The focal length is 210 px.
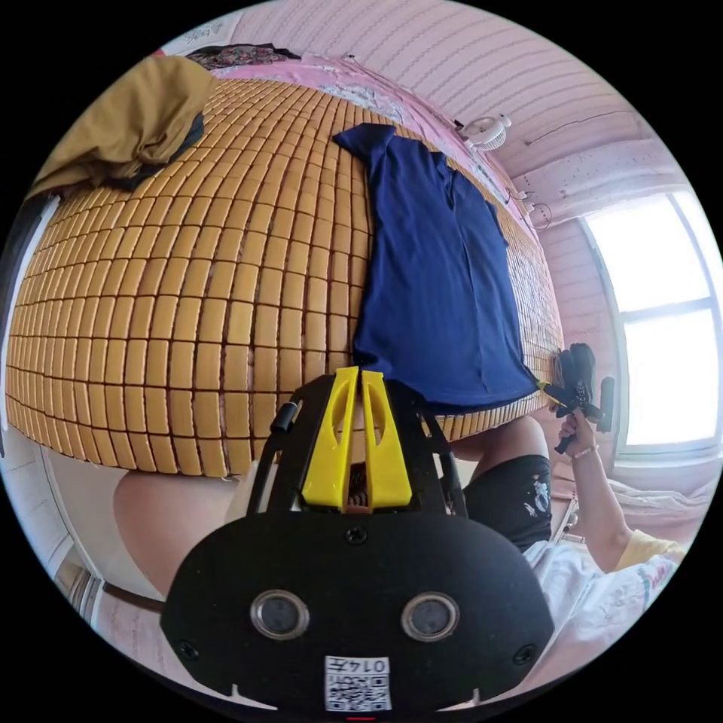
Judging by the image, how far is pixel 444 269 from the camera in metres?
0.346

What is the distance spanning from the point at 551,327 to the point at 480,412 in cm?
85.3

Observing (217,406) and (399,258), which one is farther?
(399,258)

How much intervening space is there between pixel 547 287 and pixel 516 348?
862 millimetres

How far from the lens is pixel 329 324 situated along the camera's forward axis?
23.3 centimetres

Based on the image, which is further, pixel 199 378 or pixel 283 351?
pixel 283 351

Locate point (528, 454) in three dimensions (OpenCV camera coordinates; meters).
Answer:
(0.412, 0.219, 0.414)

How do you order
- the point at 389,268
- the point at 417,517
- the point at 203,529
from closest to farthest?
the point at 417,517 < the point at 203,529 < the point at 389,268

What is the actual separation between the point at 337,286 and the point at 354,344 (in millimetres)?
73

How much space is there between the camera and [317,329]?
224 millimetres

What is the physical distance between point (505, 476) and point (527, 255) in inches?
37.40

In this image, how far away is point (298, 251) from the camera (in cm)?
21.8

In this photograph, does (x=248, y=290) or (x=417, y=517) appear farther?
(x=248, y=290)

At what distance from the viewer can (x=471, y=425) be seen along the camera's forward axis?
34.8 centimetres

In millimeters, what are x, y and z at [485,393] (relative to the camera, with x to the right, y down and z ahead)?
(228, 49, 363)

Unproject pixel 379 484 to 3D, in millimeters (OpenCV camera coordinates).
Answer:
(5, 39, 64)

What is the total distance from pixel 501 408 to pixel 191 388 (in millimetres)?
539

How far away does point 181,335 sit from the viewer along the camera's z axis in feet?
0.496

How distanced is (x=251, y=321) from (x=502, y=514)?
21.31 inches

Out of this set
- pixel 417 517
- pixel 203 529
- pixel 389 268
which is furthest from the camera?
pixel 389 268

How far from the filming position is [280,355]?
20.0cm

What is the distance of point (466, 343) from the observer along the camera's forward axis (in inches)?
13.69

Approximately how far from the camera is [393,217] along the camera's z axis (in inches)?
11.85
